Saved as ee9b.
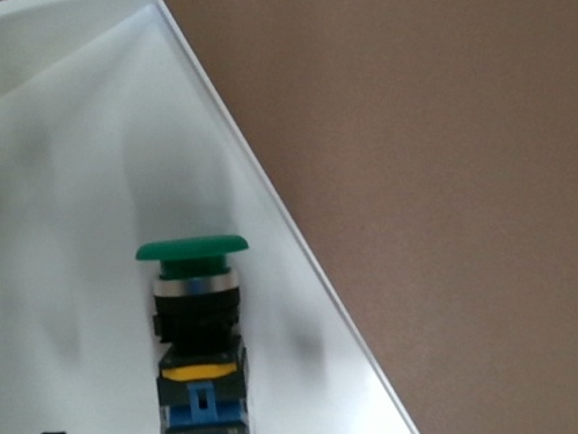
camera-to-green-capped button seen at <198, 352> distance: 17.1 cm
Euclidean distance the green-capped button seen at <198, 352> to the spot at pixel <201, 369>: 1.0 cm
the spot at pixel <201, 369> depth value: 16.3 cm
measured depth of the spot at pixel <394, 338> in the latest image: 27.8 cm
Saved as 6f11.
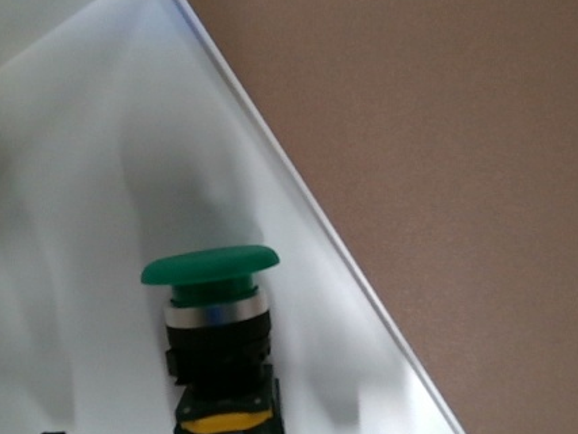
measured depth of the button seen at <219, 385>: 13.8 cm
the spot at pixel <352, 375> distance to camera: 16.6 cm
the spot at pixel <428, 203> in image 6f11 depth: 24.3 cm
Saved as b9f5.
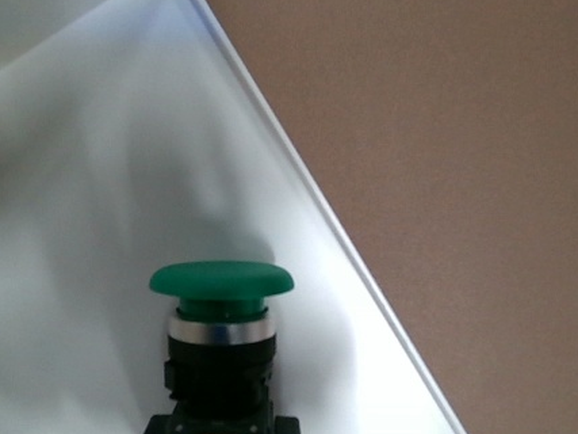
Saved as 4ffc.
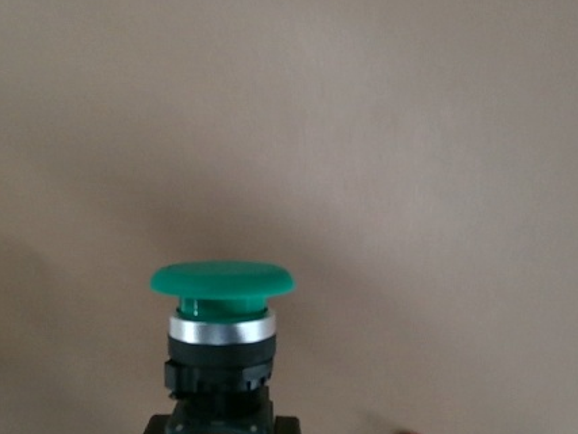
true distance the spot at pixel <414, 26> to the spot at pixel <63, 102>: 24.0 cm
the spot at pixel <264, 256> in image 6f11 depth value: 14.2 cm
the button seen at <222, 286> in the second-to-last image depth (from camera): 13.3 cm
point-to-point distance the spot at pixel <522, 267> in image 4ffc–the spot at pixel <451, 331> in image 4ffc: 6.3 cm
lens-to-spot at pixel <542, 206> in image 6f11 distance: 24.5 cm
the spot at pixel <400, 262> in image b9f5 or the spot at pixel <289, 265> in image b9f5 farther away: the spot at pixel <400, 262> in image b9f5
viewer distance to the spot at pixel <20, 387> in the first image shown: 19.6 cm
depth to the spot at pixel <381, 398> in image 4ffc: 36.5 cm
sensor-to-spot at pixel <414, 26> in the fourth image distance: 34.8 cm
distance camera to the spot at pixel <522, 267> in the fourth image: 35.6 cm
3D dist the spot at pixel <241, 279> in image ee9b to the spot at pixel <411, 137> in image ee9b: 13.2 cm
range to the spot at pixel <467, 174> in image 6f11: 24.3 cm
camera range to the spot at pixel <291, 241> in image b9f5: 15.9 cm
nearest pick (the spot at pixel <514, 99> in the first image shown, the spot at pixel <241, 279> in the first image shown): the spot at pixel <241, 279> in the first image shown
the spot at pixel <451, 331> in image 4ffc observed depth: 36.0 cm
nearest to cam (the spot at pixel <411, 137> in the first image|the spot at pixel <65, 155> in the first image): the spot at pixel <65, 155> in the first image
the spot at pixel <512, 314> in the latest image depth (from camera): 35.8 cm
